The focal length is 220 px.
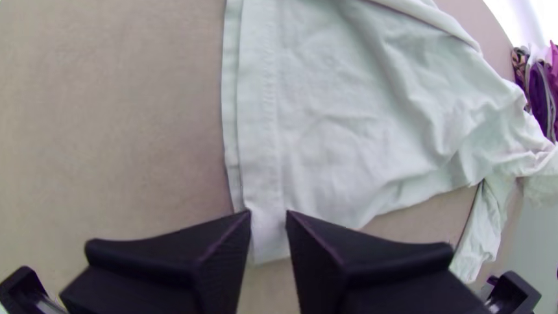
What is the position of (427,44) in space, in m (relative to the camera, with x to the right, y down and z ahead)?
(0.120, -0.089, 0.133)

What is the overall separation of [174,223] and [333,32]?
0.146 meters

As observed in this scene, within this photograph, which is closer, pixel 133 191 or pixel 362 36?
pixel 133 191

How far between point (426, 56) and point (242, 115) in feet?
0.491

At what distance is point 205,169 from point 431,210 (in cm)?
19.0

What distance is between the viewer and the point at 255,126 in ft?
0.375

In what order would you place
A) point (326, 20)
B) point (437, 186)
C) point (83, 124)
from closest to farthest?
1. point (83, 124)
2. point (326, 20)
3. point (437, 186)

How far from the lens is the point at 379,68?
0.129m

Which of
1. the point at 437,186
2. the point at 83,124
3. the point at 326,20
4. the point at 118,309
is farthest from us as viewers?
the point at 437,186

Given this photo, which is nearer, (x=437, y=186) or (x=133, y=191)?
(x=133, y=191)

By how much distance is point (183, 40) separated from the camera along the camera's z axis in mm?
101

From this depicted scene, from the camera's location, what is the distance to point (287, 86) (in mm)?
119

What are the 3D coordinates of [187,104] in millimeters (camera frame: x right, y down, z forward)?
(-46, -27, 105)

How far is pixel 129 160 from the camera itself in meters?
0.099

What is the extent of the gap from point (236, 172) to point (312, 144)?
0.045 meters

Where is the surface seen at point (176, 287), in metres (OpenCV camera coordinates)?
(-0.020, 0.026, 0.036)

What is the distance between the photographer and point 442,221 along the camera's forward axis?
0.176m

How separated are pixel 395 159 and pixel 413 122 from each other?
31 millimetres

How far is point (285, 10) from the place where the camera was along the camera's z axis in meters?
0.112

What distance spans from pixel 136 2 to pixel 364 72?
149 millimetres

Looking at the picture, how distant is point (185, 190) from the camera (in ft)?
0.359

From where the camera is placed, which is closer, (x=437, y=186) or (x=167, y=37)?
(x=167, y=37)

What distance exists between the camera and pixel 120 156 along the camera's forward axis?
0.320ft
